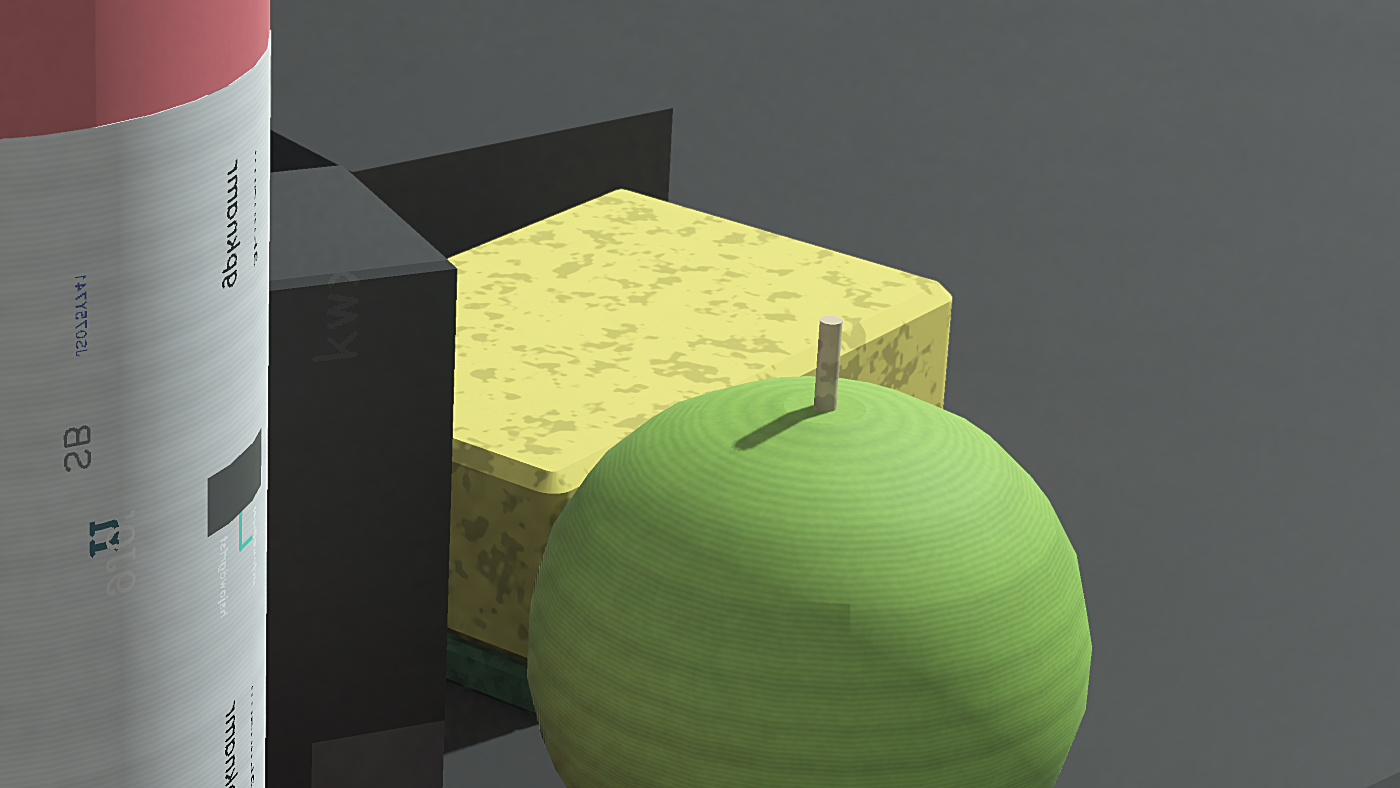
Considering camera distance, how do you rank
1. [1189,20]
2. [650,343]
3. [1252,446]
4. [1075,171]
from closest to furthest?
[650,343], [1252,446], [1075,171], [1189,20]

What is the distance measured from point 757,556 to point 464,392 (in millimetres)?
89

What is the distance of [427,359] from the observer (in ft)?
1.317

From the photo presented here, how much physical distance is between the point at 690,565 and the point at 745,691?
1.4 cm

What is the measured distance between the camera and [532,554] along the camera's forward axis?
450 millimetres

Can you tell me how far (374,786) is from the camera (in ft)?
1.375

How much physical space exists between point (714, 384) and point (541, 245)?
0.053 m

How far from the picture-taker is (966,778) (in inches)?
15.45

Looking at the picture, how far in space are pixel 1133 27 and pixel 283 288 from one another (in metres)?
0.378

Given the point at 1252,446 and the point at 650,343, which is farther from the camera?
the point at 1252,446

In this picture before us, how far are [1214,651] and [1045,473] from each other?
0.058m

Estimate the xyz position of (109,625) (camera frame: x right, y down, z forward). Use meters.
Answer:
(-0.050, 0.020, 0.319)

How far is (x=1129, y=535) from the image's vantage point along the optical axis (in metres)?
0.517

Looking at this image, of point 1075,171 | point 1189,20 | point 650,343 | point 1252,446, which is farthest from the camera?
point 1189,20

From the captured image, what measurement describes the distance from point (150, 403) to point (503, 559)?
14.1 centimetres

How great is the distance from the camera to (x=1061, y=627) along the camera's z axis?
1.312ft

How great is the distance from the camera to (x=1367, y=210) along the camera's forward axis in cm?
64.7

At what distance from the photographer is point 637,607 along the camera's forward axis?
1.285 ft

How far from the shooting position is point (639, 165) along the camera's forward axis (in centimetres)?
57.6

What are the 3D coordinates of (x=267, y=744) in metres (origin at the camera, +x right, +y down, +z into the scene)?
(-0.047, 0.038, 0.411)

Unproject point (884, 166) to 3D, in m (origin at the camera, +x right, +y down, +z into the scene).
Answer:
(0.032, -0.040, 0.656)

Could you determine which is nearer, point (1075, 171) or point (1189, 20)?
point (1075, 171)

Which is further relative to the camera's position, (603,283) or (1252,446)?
(1252,446)
